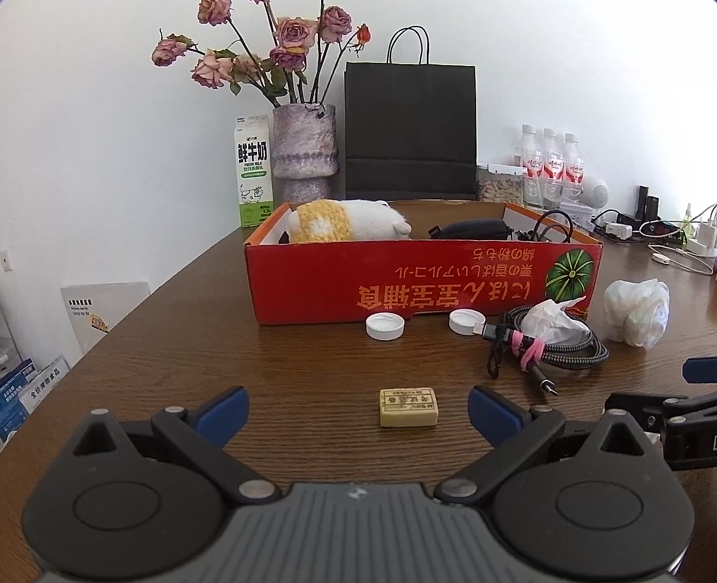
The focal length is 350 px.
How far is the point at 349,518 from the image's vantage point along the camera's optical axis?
0.162ft

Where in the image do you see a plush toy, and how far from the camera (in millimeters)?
(348,221), 325 millimeters

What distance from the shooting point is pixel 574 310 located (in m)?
0.279

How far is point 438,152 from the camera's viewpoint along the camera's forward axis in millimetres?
611

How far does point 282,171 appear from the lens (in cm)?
63.2

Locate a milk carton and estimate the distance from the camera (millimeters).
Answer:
(254, 172), 647 millimeters

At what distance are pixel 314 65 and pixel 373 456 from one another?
712 mm

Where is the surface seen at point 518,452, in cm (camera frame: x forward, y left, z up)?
(6.9, -3.8, -3.8)

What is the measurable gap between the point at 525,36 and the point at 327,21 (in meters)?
0.487

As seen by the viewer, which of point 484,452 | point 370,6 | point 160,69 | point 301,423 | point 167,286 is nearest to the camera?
point 484,452

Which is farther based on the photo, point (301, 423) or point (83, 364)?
point (83, 364)

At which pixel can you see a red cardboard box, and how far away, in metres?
[422,280], 0.274 metres

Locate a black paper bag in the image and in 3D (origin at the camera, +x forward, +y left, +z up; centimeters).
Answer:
(409,131), at (60.2, -9.7, 30.5)

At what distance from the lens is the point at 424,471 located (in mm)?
150

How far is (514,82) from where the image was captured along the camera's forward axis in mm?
633

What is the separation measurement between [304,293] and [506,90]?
706mm

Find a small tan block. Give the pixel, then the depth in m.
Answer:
(408, 406), 0.178 m

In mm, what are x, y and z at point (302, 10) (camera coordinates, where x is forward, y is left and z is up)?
(580, 126, 636)

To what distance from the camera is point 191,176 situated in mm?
738

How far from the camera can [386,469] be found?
0.153 meters

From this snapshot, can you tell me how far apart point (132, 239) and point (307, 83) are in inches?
24.37

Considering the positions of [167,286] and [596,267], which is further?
[167,286]
